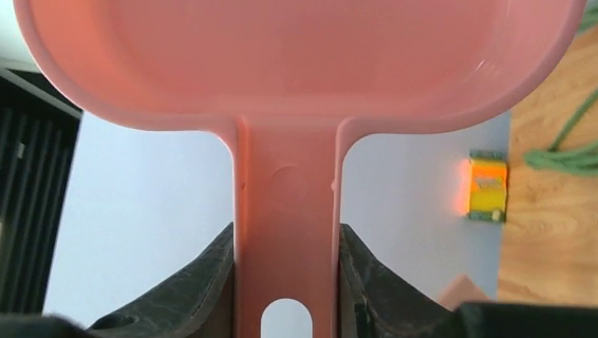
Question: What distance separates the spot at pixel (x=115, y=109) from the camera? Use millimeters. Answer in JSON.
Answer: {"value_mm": 109}

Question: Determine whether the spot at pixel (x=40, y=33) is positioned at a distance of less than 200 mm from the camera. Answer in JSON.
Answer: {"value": true}

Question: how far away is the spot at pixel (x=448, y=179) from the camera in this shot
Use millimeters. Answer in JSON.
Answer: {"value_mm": 1027}

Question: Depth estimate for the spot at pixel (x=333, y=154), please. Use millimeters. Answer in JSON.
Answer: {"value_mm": 110}

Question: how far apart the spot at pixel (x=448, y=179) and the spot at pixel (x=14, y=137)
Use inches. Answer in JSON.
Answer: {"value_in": 107.1}

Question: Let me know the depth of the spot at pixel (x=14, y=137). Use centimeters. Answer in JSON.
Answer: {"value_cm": 274.5}

